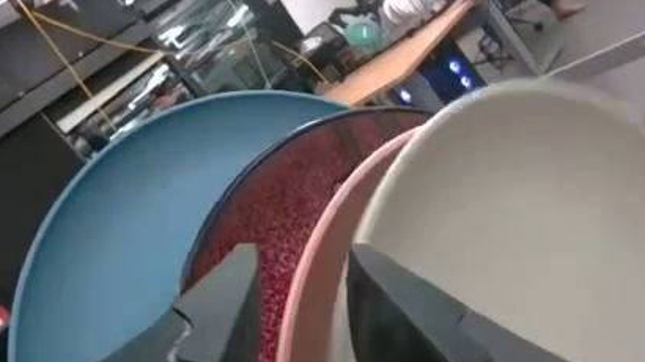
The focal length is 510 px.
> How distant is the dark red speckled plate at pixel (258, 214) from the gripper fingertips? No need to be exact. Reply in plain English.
The gap between the jaw tips and the dark red speckled plate at pixel (258, 214) is about 3 inches.
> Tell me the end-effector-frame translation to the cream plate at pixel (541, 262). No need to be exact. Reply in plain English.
Using the gripper's own axes, the move from the fingertips to the cream plate at pixel (541, 262) is 3 inches right, 1 inch down and 2 inches forward.
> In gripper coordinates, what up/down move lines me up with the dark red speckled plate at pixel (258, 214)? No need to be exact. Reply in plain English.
The TCP, moving up or down in the gripper frame to center on the dark red speckled plate at pixel (258, 214), needs to go 1 inch down.
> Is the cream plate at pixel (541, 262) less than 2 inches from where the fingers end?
No.
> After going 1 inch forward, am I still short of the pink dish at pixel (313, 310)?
No.
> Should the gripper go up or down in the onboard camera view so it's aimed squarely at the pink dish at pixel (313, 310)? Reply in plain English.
In the wrist camera frame, the gripper points at the pink dish at pixel (313, 310) by going down.
